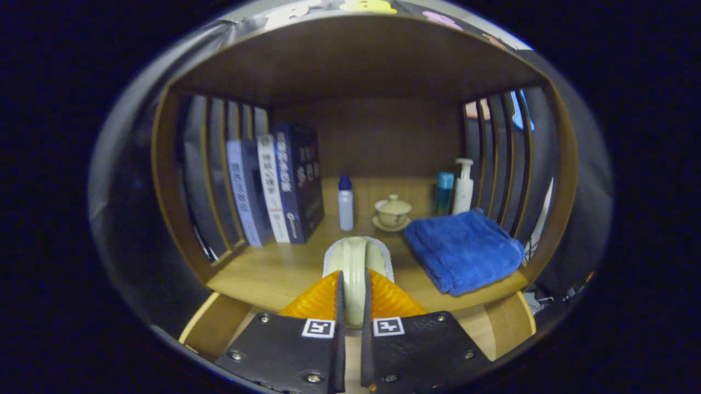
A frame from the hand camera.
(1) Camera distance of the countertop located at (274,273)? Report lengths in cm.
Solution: 24.9 centimeters
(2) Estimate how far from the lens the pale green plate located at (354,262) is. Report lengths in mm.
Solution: 138 millimeters
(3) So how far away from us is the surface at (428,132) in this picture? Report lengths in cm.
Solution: 40.5 centimeters
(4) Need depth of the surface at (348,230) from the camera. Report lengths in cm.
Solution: 39.4 centimeters
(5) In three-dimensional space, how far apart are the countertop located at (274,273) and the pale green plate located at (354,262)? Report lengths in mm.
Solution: 187 millimeters
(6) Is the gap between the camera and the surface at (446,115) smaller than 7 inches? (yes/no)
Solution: No
